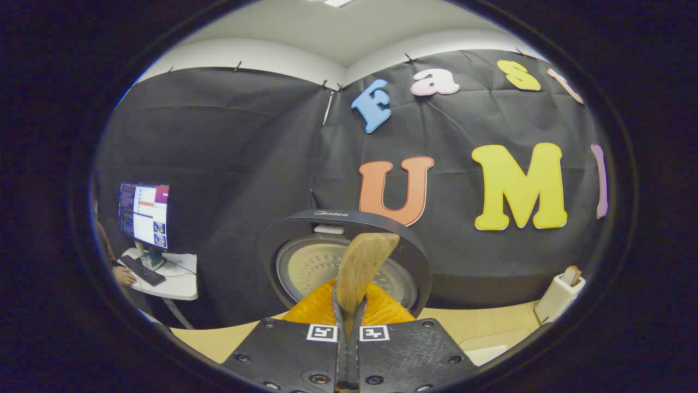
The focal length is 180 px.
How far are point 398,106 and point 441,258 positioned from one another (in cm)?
75.6

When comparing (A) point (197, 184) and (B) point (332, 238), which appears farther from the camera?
(A) point (197, 184)

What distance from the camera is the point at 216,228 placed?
2.394 ft

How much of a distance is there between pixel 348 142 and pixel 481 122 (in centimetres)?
64.7

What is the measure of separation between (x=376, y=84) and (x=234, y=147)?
0.86 metres

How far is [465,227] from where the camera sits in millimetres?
490

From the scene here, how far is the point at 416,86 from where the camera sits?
604mm

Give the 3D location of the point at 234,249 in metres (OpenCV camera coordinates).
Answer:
(-0.560, 0.210, 0.761)

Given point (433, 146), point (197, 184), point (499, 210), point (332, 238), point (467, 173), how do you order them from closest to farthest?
point (332, 238)
point (499, 210)
point (467, 173)
point (433, 146)
point (197, 184)

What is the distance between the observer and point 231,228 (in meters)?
0.75

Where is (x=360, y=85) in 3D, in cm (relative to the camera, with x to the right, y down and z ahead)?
(9.0, -87.9, 83.5)

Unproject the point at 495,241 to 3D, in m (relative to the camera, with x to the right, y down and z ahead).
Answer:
(0.472, 0.102, 0.410)

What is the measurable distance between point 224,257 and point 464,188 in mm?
1106

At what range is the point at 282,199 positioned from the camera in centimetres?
86.2

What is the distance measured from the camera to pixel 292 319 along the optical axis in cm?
8.0

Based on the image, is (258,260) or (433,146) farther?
(258,260)

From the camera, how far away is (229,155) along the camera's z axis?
0.72 meters

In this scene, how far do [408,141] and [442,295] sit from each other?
0.69 m

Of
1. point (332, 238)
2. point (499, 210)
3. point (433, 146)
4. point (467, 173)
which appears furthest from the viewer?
point (433, 146)

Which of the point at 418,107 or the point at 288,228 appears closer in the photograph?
the point at 288,228

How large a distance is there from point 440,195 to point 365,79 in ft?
3.03

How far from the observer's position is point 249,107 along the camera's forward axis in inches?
27.73

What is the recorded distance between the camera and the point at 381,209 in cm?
71.3
